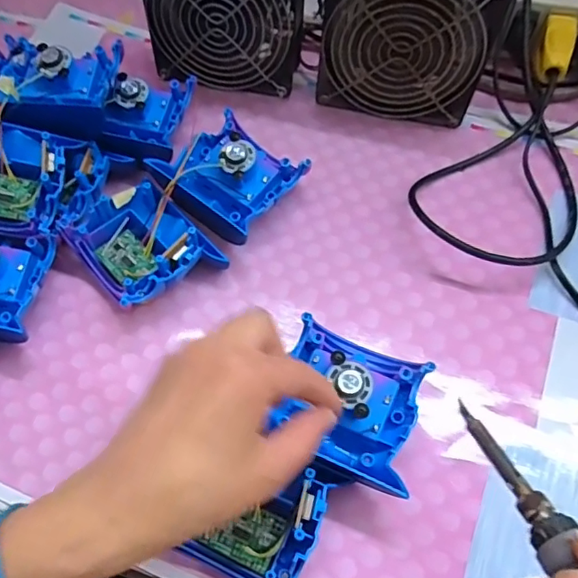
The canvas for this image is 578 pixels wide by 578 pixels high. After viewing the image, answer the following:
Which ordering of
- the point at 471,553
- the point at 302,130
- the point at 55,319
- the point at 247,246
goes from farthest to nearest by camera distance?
1. the point at 302,130
2. the point at 247,246
3. the point at 55,319
4. the point at 471,553

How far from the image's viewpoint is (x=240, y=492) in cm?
21.9

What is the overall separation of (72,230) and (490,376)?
0.292 m

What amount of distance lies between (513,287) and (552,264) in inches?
1.24

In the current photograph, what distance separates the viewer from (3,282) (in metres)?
0.347

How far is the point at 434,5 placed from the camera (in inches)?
15.30

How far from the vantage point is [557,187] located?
0.435 m

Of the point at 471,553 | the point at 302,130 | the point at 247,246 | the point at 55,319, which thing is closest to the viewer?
the point at 471,553

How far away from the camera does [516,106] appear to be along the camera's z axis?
0.470m

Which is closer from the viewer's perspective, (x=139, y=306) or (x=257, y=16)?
(x=139, y=306)

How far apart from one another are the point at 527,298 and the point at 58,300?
0.324 meters

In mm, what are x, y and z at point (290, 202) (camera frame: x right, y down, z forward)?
(-1, -65, 425)

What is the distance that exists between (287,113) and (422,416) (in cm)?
27.5

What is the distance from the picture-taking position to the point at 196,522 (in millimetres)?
208

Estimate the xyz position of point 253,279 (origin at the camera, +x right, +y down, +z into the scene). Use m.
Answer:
(-0.027, -0.006, 0.391)

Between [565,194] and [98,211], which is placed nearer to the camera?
[98,211]

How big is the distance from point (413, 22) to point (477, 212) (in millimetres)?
140

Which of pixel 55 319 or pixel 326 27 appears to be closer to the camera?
pixel 55 319

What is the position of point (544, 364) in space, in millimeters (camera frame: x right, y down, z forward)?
(161, 50, 366)

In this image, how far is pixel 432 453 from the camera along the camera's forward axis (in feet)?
1.092

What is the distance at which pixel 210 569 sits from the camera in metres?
0.293

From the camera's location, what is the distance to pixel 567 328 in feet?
1.244

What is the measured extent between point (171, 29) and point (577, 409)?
400 mm
